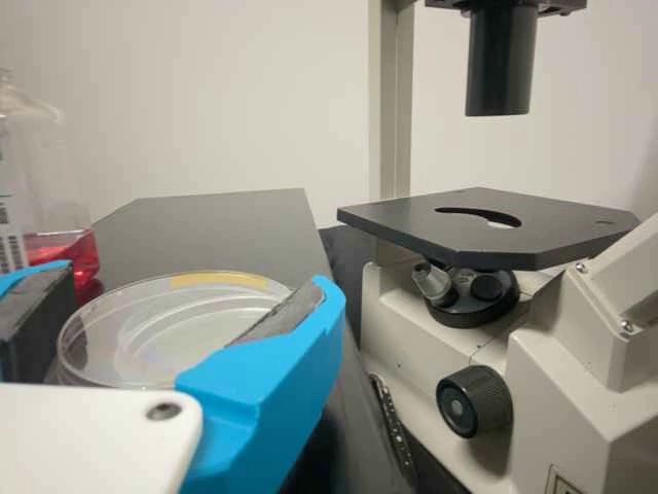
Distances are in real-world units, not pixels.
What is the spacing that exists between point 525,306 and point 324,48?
67.5cm

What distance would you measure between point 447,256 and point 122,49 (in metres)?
0.813

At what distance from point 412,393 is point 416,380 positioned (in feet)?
0.048

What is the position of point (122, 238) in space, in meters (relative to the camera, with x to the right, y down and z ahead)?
(-0.202, -0.008, 0.440)

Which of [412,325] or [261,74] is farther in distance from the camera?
[261,74]

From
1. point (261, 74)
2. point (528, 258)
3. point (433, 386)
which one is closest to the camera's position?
point (528, 258)

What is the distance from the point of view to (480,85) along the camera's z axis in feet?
1.029

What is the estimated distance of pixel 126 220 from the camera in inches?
20.34

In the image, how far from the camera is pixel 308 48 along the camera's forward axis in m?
0.857

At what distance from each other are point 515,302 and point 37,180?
34.9 centimetres

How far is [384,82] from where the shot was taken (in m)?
0.437

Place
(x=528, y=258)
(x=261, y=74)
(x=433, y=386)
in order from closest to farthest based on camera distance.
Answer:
(x=528, y=258), (x=433, y=386), (x=261, y=74)

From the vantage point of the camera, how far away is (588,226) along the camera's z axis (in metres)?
0.315

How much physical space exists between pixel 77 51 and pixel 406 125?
70.7 centimetres

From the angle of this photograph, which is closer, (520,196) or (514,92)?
(514,92)

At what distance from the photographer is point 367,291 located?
0.451 meters

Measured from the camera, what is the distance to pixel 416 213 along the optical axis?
1.251ft

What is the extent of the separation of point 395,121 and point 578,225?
20.6cm

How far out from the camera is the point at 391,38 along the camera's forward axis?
42.6 centimetres

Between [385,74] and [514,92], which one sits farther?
[385,74]

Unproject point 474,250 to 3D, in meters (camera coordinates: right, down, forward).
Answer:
(0.089, 0.003, 0.275)

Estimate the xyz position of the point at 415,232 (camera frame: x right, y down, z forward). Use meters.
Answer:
(0.062, -0.010, 0.324)

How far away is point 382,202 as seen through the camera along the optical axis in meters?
0.432
